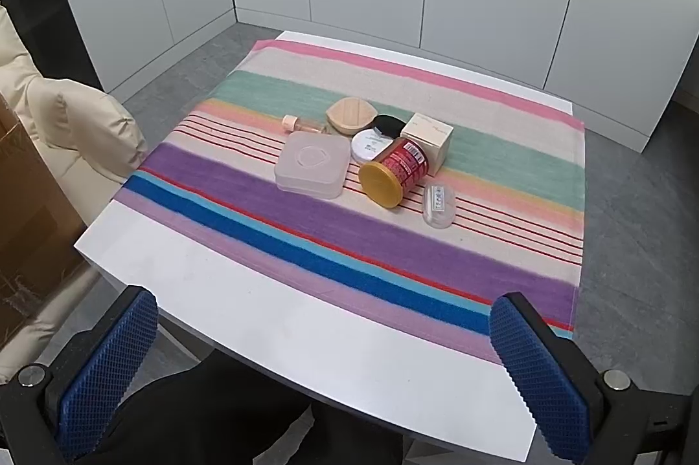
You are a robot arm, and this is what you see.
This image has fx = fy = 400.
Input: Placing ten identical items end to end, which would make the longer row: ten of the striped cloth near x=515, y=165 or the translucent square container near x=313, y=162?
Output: the striped cloth
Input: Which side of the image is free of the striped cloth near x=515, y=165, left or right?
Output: left
